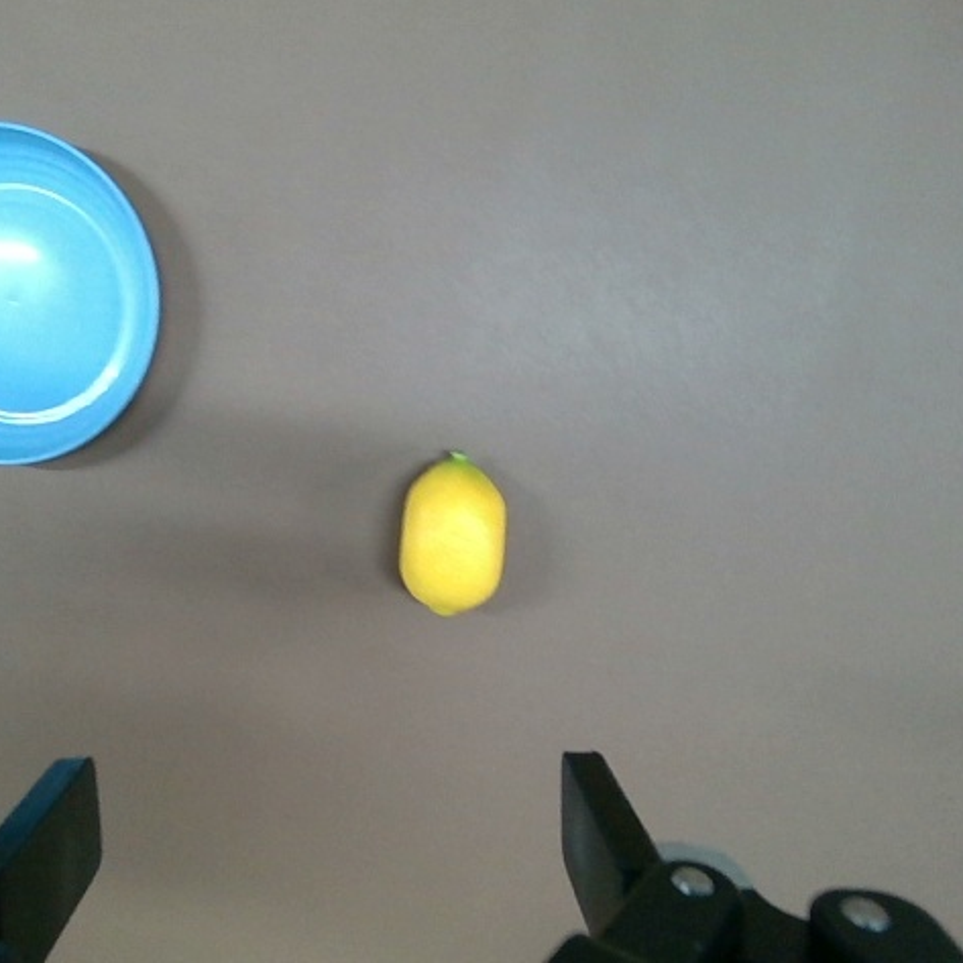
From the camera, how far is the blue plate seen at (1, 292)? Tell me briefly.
47.9 cm from the camera.
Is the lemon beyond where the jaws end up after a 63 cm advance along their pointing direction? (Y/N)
N.
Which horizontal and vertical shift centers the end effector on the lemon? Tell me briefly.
5.1 cm right and 0.7 cm up, then it's aligned.
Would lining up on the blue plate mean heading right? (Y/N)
N.
